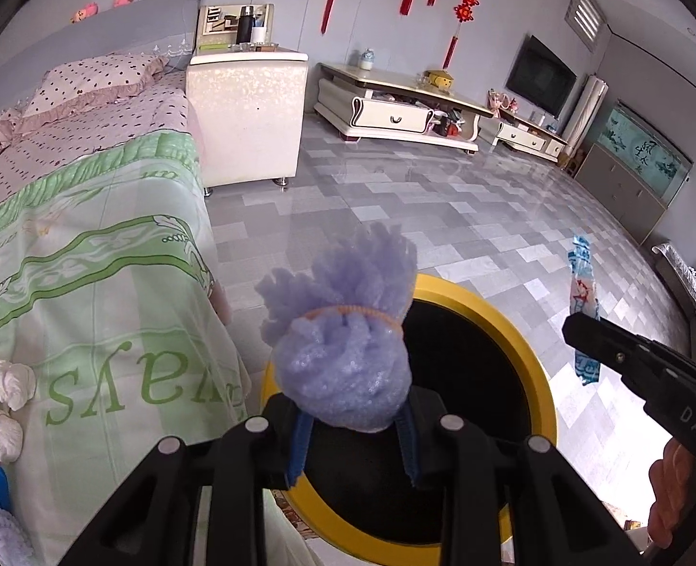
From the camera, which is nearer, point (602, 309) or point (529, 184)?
point (602, 309)

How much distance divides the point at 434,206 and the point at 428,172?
421 mm

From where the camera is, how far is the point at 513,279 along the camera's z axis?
1.18m

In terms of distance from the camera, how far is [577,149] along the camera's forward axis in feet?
10.51

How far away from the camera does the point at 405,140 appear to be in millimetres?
1898

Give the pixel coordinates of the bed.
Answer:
(89, 267)

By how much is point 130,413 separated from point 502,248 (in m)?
1.52

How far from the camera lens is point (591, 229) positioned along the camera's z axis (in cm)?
212.2

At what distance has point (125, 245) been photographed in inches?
10.57

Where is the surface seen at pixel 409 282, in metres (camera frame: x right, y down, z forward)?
(0.021, 0.000, 0.102)

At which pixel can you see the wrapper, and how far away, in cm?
(583, 285), 12.4 cm

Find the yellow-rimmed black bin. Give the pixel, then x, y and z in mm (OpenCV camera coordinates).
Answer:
(531,360), at (194, 80, 260)

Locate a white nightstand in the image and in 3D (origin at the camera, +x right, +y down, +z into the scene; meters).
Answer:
(242,112), at (-0.392, -0.636, 0.918)

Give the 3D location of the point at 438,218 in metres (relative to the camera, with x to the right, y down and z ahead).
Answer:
(0.433, -0.313, 1.353)

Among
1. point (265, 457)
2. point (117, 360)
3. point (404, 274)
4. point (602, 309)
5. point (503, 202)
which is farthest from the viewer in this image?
point (503, 202)

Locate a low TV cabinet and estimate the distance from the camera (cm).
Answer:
(401, 109), 169.0 cm

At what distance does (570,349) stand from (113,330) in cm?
141.4

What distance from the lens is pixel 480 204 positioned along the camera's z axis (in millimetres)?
1601

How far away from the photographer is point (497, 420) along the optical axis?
267 mm

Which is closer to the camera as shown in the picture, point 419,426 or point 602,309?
point 419,426

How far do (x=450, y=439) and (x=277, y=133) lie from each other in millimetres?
1207

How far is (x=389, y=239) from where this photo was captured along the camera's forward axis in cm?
10.2
